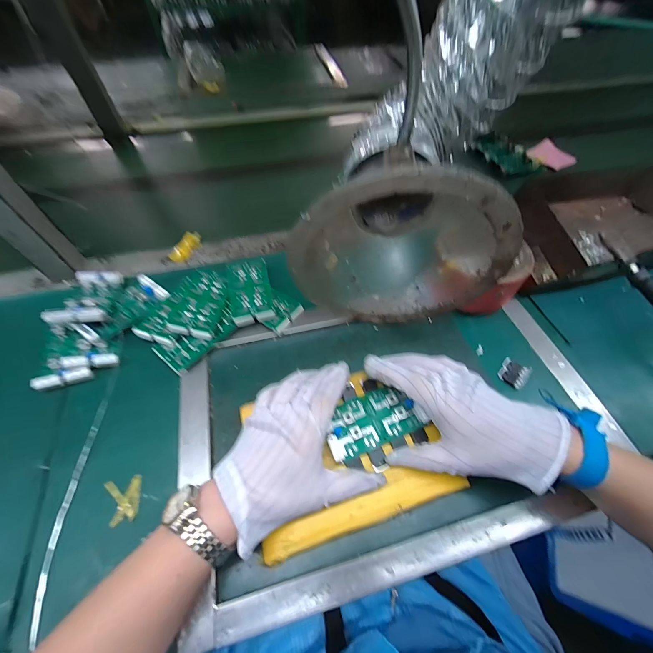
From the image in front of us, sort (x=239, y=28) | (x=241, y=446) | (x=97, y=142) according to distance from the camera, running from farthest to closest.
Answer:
(x=239, y=28) → (x=97, y=142) → (x=241, y=446)

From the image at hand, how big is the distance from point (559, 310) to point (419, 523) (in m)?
0.341

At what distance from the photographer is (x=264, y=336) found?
0.378 m

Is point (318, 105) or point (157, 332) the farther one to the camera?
point (318, 105)

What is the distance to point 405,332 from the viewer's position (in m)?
0.394

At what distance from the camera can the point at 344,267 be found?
36.5 centimetres

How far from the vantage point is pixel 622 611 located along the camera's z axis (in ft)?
2.690

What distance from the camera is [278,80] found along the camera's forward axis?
32.54 inches

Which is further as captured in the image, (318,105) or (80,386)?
(318,105)

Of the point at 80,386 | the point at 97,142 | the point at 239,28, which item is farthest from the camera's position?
the point at 239,28

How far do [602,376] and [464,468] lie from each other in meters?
0.244

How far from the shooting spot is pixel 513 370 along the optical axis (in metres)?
0.356

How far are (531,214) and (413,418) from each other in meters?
0.353

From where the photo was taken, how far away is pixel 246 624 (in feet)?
0.743

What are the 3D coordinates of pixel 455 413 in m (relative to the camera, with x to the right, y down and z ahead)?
(0.115, 0.078, 0.261)

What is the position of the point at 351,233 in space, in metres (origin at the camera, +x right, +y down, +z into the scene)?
(0.031, -0.116, 0.363)

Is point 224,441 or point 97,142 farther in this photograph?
point 97,142

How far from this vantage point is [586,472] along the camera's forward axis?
237mm

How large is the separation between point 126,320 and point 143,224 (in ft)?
1.453

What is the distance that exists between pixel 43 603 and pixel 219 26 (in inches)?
72.18

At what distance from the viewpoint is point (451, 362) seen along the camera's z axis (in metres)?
0.318

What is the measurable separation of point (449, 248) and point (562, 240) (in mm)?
190

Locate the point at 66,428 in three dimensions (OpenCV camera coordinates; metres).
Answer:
(-0.279, 0.110, 0.314)
